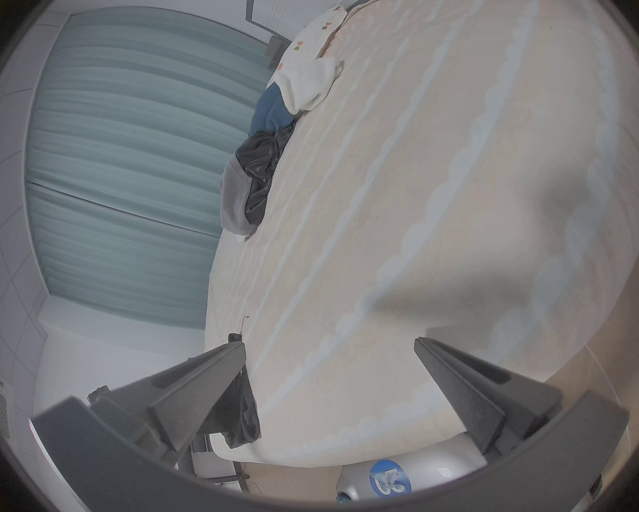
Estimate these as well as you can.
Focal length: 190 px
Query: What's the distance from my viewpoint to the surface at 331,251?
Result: Approx. 18.4 centimetres
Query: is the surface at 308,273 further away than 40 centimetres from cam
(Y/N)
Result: N
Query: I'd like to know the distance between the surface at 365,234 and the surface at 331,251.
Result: Approx. 4.5 centimetres
